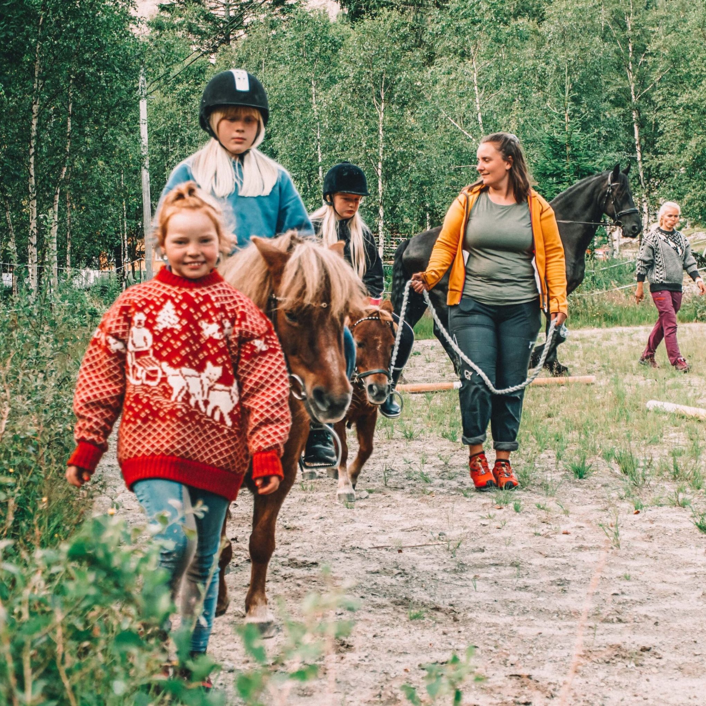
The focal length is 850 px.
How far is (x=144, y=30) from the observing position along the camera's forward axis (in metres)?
36.7

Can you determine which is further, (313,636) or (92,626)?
(313,636)

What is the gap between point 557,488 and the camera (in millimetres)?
6180

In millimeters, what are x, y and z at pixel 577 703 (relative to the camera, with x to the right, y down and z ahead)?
(782, 1221, 2963)

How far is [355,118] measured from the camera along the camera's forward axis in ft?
104

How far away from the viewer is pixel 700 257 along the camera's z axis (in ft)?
77.4

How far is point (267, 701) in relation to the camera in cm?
289

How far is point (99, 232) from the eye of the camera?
28484 millimetres

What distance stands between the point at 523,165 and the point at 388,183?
26303 millimetres

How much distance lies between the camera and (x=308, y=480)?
6676mm

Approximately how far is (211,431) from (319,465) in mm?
2317

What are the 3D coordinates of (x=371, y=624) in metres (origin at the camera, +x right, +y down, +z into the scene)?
(0.08, 1.20, 3.77)

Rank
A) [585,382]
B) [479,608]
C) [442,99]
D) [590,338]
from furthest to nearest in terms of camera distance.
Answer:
1. [442,99]
2. [590,338]
3. [585,382]
4. [479,608]

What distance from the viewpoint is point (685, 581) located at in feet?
13.9

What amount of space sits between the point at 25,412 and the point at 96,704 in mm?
3253

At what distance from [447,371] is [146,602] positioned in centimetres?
1110

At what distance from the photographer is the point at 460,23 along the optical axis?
32969 millimetres

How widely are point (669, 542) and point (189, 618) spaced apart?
3240 millimetres

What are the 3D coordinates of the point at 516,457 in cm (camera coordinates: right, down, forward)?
(139, 89, 726)

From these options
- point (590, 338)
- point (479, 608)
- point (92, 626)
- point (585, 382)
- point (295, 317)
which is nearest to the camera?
point (92, 626)

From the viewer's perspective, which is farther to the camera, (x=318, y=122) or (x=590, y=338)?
(x=318, y=122)

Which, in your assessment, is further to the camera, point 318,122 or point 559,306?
point 318,122

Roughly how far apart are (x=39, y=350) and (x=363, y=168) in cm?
2692
